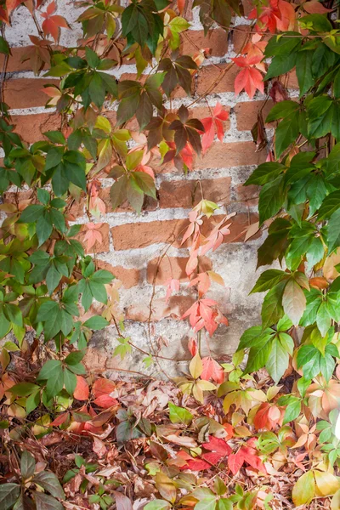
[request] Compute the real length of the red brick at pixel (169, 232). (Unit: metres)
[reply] Approximately 0.266 m.
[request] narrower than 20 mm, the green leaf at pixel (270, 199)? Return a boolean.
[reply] False
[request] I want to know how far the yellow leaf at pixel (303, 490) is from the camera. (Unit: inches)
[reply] Approximately 45.2 in.
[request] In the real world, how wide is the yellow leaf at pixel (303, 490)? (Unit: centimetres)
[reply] Approximately 3.6 cm.
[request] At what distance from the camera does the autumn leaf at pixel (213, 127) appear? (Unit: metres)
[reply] Approximately 1.214 m.
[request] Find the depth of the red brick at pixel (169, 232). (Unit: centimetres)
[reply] Approximately 130.1 cm.
